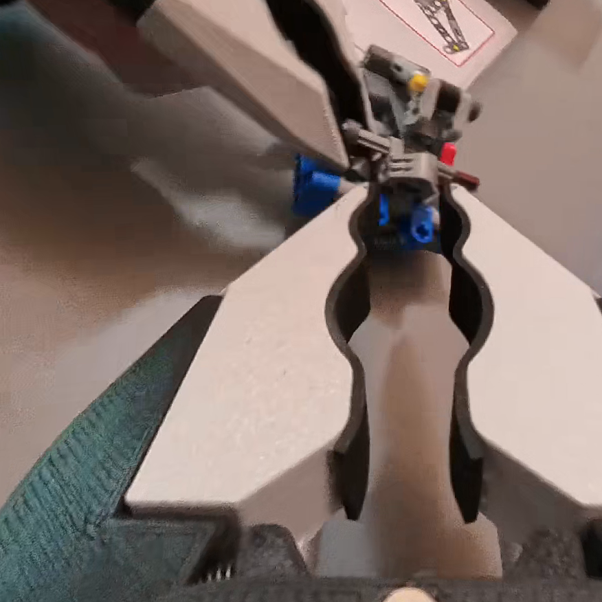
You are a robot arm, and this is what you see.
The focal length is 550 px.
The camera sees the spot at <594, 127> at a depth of 254 mm.
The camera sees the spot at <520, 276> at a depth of 93 mm.
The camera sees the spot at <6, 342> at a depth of 166 mm.
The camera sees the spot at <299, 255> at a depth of 105 mm.
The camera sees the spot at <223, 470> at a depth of 72 mm.
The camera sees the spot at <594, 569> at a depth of 61 mm.
